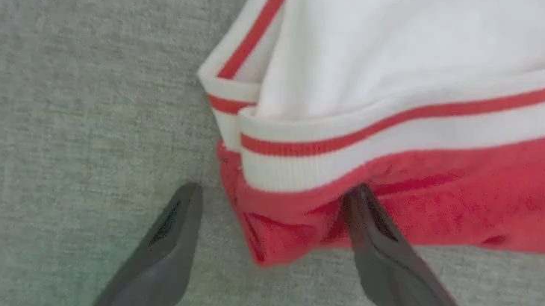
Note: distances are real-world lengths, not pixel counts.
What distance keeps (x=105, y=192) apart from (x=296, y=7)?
0.066 m

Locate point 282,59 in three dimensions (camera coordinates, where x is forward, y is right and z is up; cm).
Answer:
(8.7, 0.2, 2.2)

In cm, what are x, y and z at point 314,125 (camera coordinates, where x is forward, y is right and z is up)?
(8.1, 0.9, 0.6)

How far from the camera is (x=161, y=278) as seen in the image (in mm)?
73

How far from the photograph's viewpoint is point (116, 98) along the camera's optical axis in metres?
0.092

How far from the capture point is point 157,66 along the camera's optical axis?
3.66 inches

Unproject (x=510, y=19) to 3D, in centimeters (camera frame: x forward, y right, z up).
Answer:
(9.6, 6.1, 3.5)

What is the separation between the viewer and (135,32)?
0.092m

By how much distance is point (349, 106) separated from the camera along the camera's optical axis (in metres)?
0.086

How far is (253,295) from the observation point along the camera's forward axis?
101mm

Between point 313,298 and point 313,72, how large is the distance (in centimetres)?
6.4

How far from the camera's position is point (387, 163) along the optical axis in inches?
3.64

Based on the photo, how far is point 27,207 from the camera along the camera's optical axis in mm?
91

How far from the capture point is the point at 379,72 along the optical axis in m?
0.089

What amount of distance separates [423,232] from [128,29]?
0.094 meters

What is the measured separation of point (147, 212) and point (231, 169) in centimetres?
2.5

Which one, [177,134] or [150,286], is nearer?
[150,286]

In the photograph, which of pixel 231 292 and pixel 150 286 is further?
pixel 231 292

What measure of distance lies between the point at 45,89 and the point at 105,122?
17mm

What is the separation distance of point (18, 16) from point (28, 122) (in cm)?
2.6
